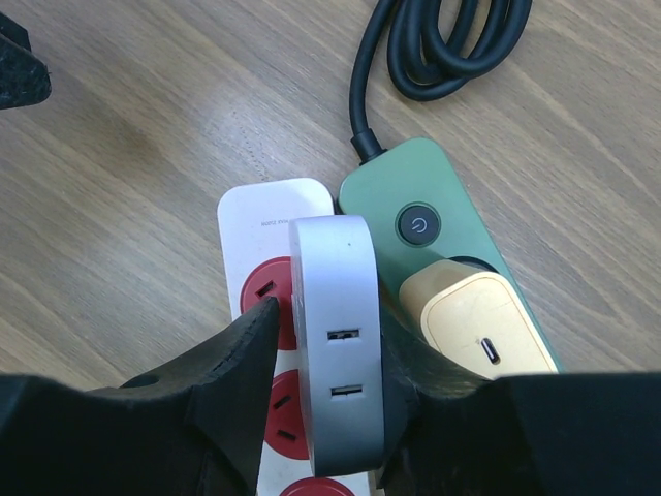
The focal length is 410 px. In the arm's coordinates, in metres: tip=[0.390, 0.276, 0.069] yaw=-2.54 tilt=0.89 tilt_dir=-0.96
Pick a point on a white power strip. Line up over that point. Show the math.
White power strip: pixel (255, 212)
Where the gripper would land: (318, 303)
Error right in the image ~ -0.024 m
Error up in the image ~ 0.034 m
Image right, in the arm's axes = (cos(yaw), sin(yaw)) = (cos(-2.54), sin(-2.54)) = (-0.824, -0.566)
Image up, in the arm's axes = (-sin(yaw), cos(yaw)) = (0.566, -0.824)
Move = error right * image right + error up * image up = -0.024 * (-0.824, -0.566) + 0.034 * (0.566, -0.824) = (0.039, -0.014) m
Goal = tip + move = (0.390, 0.276) + (0.039, -0.014) = (0.429, 0.262) m
Distance to move = sqrt(0.039**2 + (-0.014)**2) = 0.041 m
Already lined up (within 0.02 m)? 0.041 >= 0.02, so no
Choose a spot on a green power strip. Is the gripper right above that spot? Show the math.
Green power strip: pixel (409, 195)
Where the gripper would land: (318, 303)
Error right in the image ~ 0.035 m
Error up in the image ~ 0.040 m
Image right, in the arm's axes = (cos(yaw), sin(yaw)) = (cos(-2.54), sin(-2.54)) = (-0.824, -0.566)
Image up, in the arm's axes = (-sin(yaw), cos(yaw)) = (0.566, -0.824)
Move = error right * image right + error up * image up = 0.035 * (-0.824, -0.566) + 0.040 * (0.566, -0.824) = (-0.006, -0.053) m
Goal = tip + move = (0.390, 0.276) + (-0.006, -0.053) = (0.384, 0.223) m
Distance to move = sqrt((-0.006)**2 + (-0.053)**2) = 0.053 m
Lined up (within 0.02 m)? 0.053 >= 0.02, so no
